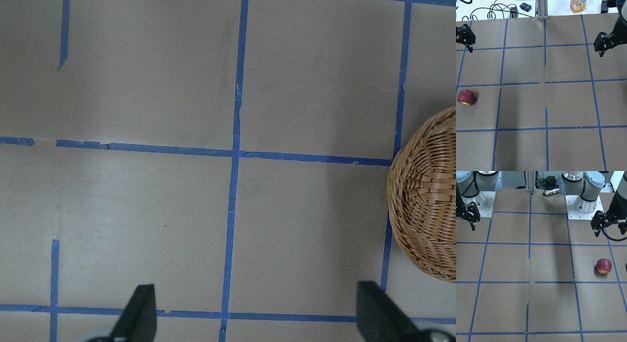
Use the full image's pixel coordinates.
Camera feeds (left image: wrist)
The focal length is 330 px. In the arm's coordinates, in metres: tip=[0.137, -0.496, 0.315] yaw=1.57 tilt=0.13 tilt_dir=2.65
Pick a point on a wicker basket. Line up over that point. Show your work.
Wicker basket: pixel (427, 193)
Going straight down, the gripper lands at: (225, 211)
Error right in the image ≈ 0.293 m
Error up in the image ≈ 0.019 m
Image right, in the arm's axes = (cos(yaw), sin(yaw)) = (cos(1.57), sin(1.57)) = (0.001, 1.000)
Image up, in the arm's axes = (-sin(yaw), cos(yaw)) = (-1.000, 0.001)
Move = error right × image right + error up × image up = 0.293 × (0.001, 1.000) + 0.019 × (-1.000, 0.001) = (-0.019, 0.293) m
Target = tip + move = (0.137, -0.496) + (-0.019, 0.293) = (0.118, -0.203) m
Distance to move = √((-0.019)² + 0.293²) = 0.294 m
Lined up before the move (within 0.02 m)? 0.294 ≥ 0.02, so no
